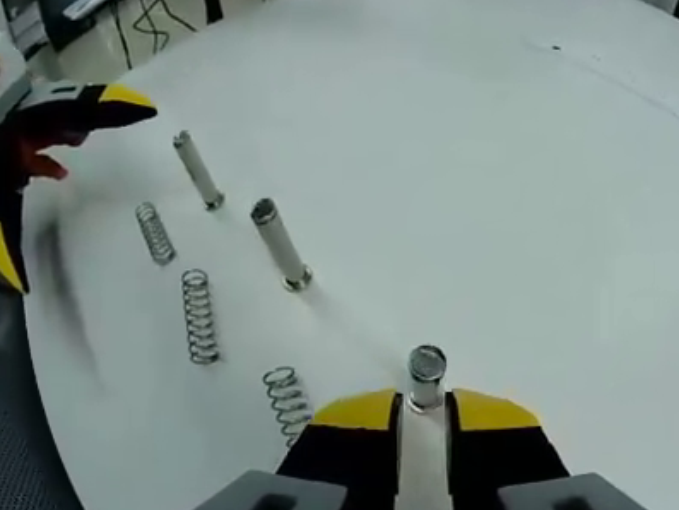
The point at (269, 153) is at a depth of 27 cm.
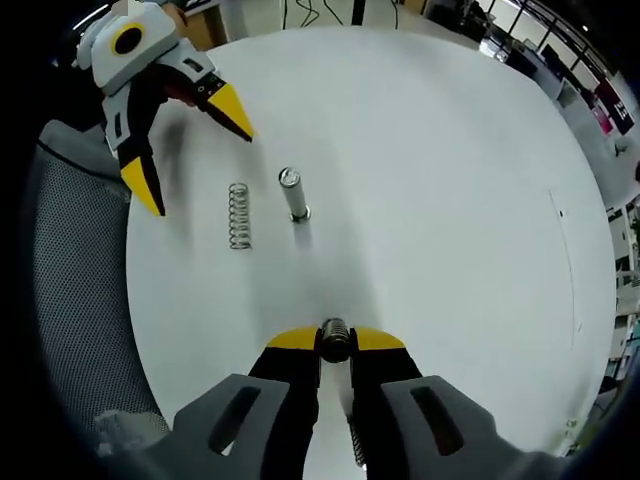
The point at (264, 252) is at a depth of 15 cm.
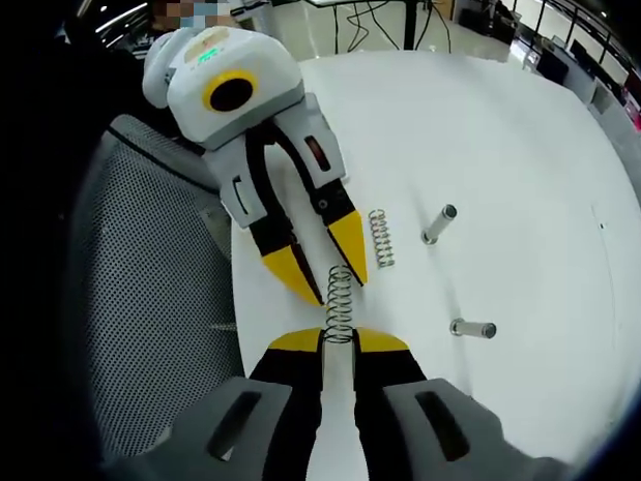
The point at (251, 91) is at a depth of 8 cm.
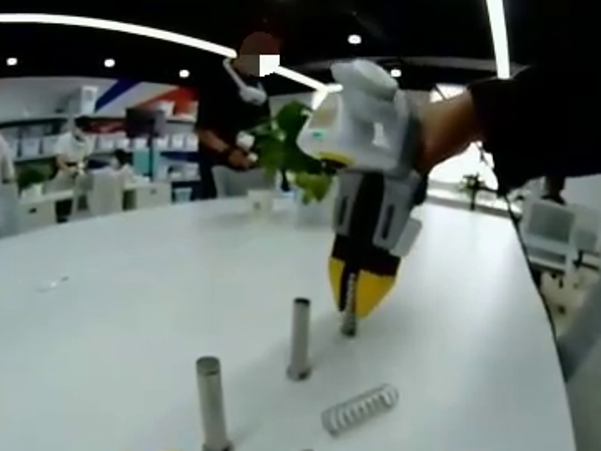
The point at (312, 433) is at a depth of 18 cm.
